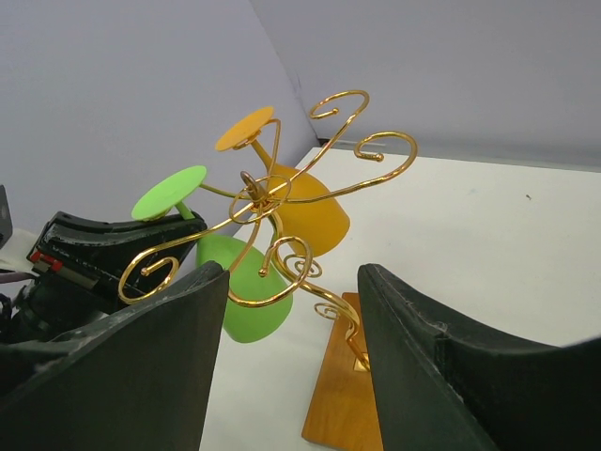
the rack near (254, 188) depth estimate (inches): 12
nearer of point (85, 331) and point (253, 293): point (85, 331)
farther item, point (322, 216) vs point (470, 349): point (322, 216)
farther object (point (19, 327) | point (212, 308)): point (19, 327)
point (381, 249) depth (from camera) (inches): 25
